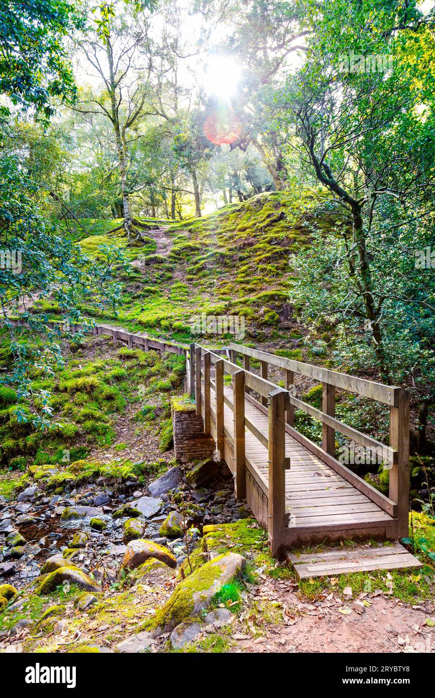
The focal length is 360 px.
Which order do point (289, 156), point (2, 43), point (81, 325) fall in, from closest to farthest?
point (2, 43), point (289, 156), point (81, 325)

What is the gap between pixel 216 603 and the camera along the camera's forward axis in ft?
9.00

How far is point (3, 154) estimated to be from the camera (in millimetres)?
6570

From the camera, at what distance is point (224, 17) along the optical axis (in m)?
18.8

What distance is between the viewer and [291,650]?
2.37m

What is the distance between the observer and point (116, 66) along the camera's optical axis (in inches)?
872

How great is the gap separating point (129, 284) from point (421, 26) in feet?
51.4

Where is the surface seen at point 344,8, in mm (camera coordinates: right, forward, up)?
(2012, 5648, 5398)

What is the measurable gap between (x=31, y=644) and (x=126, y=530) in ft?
10.1

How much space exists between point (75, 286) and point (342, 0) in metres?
6.32

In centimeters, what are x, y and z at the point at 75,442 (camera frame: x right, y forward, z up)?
(-389, 975, -255)

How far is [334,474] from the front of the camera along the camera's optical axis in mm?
4449

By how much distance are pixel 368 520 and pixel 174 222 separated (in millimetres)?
31171

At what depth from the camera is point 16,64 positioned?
5.20 meters

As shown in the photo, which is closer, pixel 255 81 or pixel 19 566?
pixel 19 566

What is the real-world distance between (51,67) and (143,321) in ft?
34.0

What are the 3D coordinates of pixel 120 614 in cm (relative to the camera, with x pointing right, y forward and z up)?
(-91, 335, -250)

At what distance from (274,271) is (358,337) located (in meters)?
9.29

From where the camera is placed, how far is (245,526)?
4.05 meters

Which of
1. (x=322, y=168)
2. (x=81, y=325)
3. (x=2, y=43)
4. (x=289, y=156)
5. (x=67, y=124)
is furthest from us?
(x=67, y=124)

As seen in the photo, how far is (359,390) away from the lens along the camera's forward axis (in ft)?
12.0
